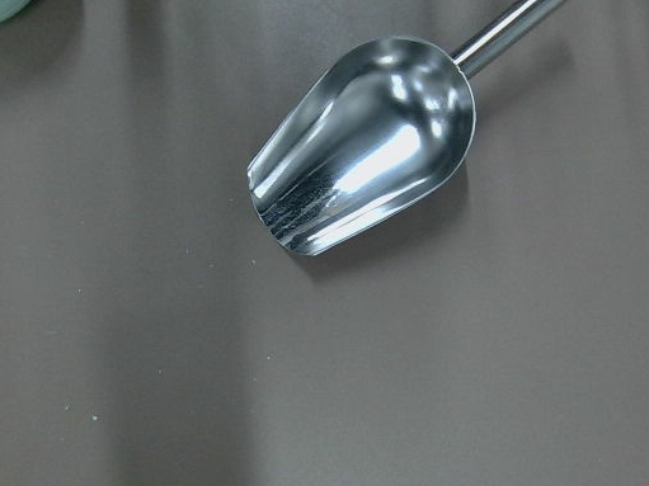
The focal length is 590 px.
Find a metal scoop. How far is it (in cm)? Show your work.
Position in the image: (382, 130)
Edges: (362, 45), (467, 150)
Apparent span = sqrt((467 - 362)**2 + (150 - 45)**2) = 148 px
Physical span ~ 8.9 cm
Depth = focal length * physical span / apparent span = 590 * 8.9 / 148 = 35.5 cm
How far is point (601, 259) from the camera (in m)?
0.375
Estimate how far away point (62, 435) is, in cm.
37.8
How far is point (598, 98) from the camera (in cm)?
38.0
